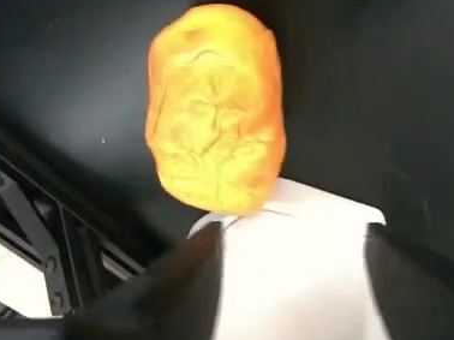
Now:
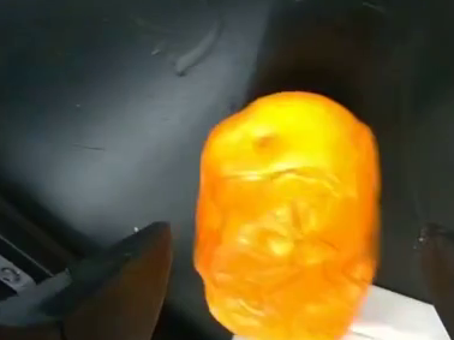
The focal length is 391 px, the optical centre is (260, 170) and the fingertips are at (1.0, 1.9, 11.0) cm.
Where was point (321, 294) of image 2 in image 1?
[239, 153]
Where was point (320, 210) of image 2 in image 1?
[229, 80]
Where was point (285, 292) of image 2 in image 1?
[212, 152]
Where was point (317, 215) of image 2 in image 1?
[227, 83]
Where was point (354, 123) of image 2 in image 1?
[259, 24]
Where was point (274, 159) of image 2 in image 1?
[197, 45]
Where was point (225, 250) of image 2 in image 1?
[166, 119]
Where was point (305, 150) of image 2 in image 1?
[217, 37]
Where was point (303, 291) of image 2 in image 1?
[225, 150]
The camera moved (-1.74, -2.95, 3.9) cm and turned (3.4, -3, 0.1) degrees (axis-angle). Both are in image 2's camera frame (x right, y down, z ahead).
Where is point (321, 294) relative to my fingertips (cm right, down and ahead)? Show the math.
In image 1: (239, 153)
Lens distortion: small
With the camera's turn undone = (239, 153) rotated by (-3.4, 3, -0.1) degrees = (259, 176)
Disparity in y = 176 - 294 = -118 px
Pixels from centre = 176 - 170 = 6 px
Depth = (focal length · move down - pixels from centre · move ahead) / disparity = (391 · (-2.95) - 6 · 3.9) / (-118) = (-1153.45 - 23.4) / (-118) = -1176.85 / (-118) = 10.0 cm
Right of the camera = (x - centre x) · depth / focal length = (321 - 260) · 10.0 / 391 = 1.6 cm
Down from the camera = (y - centre y) · depth / focal length = (294 - 170) · 10.0 / 391 = 3.2 cm
Offset = (right, down, depth) - fingertips = (1.6, 3.2, 10.0) - (1.0, 1.9, 11.0) = (0.6, 1.3, -1.0) cm
Between the fingers? yes
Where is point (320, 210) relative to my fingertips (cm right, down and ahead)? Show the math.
In image 1: (229, 80)
Lens distortion: small
With the camera's turn undone = (229, 80) rotated by (-3.4, 3, -0.1) degrees = (250, 104)
Disparity in y = 104 - 210 = -106 px
Pixels from centre = 104 - 170 = -66 px
Depth = (focal length · move down - pixels from centre · move ahead) / disparity = (391 · (-2.95) - (-66) · 3.9) / (-106) = (-1153.45 - (-257.4)) / (-106) = -896.05 / (-106) = 8.5 cm
Right of the camera = (x - centre x) · depth / focal length = (320 - 260) · 8.5 / 391 = 1.3 cm
Down from the camera = (y - centre y) · depth / focal length = (210 - 170) · 8.5 / 391 = 0.9 cm
Offset = (right, down, depth) - fingertips = (1.3, 0.9, 8.5) - (1.0, 1.9, 11.0) = (0.3, -1.0, -2.5) cm
Between the fingers? no
